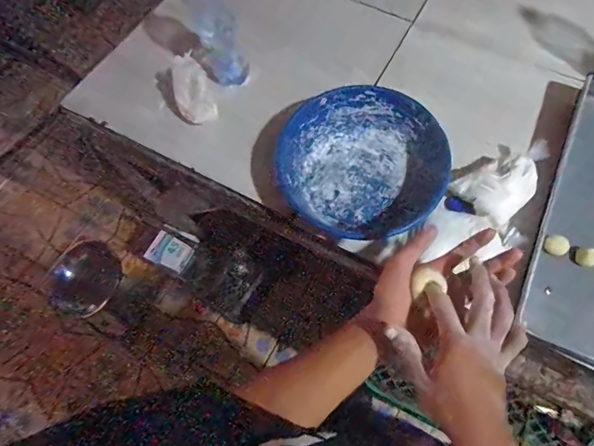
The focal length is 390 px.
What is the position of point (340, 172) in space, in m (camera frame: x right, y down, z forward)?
(0.076, -0.085, 0.656)

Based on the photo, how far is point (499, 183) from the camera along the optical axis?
1.830 feet

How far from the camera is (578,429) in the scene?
60.3 centimetres

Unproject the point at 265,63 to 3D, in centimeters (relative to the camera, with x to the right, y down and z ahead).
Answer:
(-5.6, -29.9, 74.4)

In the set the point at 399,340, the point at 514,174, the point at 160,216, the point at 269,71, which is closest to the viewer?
the point at 399,340

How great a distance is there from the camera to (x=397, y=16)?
0.744m

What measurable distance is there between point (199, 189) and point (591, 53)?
74.0cm

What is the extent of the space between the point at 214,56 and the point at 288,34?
144 millimetres

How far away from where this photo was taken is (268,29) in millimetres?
703

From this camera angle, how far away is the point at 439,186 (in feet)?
1.824

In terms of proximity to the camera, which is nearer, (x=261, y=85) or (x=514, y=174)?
(x=514, y=174)

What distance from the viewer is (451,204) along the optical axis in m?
0.581

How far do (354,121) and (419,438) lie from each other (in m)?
0.483

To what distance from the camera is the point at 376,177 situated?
641 mm

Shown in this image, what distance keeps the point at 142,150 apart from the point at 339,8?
1.439ft

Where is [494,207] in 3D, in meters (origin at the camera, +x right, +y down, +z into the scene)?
(0.303, -0.023, 0.563)

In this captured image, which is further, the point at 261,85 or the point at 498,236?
the point at 261,85

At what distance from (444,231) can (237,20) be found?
483 mm

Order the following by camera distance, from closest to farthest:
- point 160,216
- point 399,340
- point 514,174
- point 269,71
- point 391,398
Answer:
point 399,340, point 391,398, point 514,174, point 160,216, point 269,71

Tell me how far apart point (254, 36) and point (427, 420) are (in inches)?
25.70

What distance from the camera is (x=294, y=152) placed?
631 millimetres

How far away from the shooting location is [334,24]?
74.3 cm

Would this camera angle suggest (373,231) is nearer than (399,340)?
No
